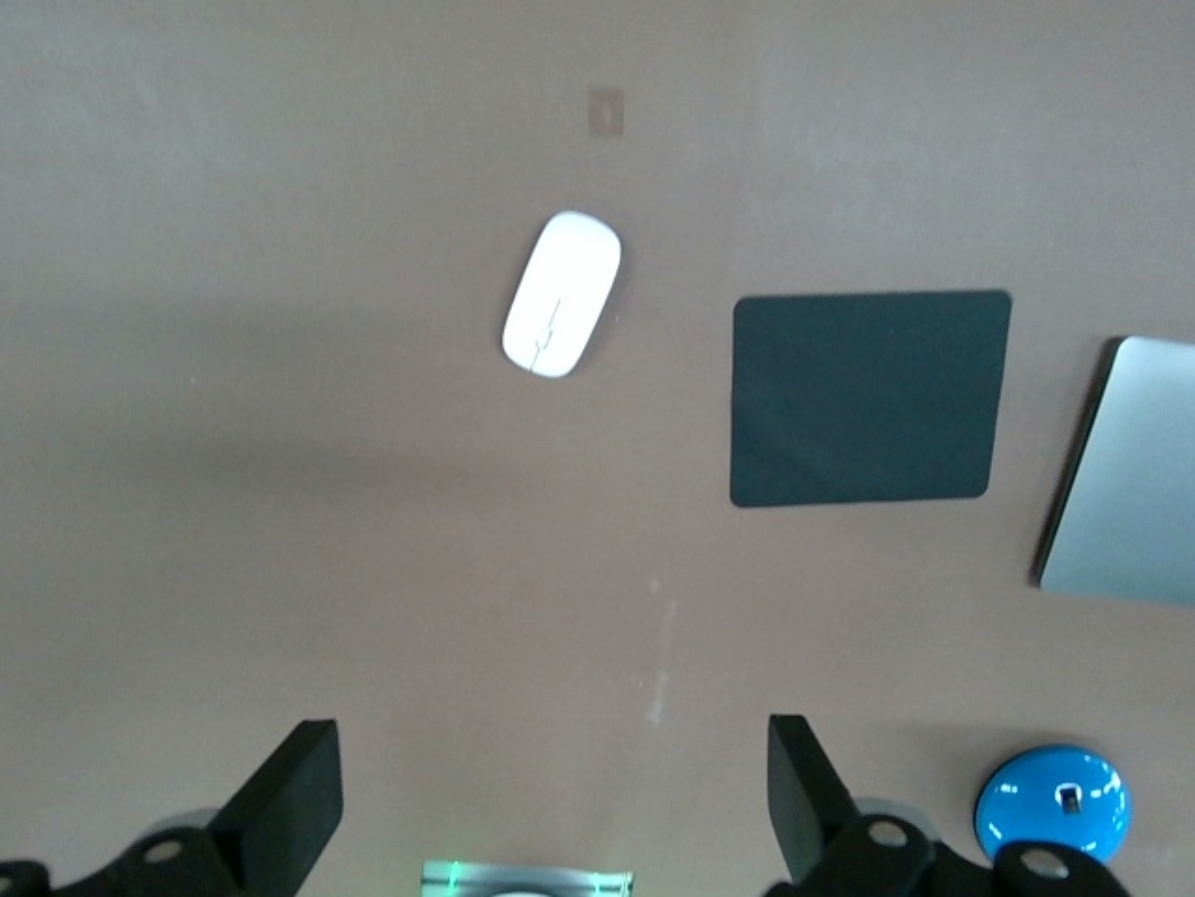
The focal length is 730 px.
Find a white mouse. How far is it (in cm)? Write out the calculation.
Pixel: (562, 320)
Endpoints: (530, 370), (594, 217)
Apparent size = sqrt((594 - 530)^2 + (370 - 217)^2) = 166 px
Physical size: about 11.5 cm
Distance = focal length * physical size / apparent size = 730 * 11.5 / 166 = 50.6 cm
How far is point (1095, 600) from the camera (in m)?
0.610
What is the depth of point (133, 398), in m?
0.519
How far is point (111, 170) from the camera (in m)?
0.474
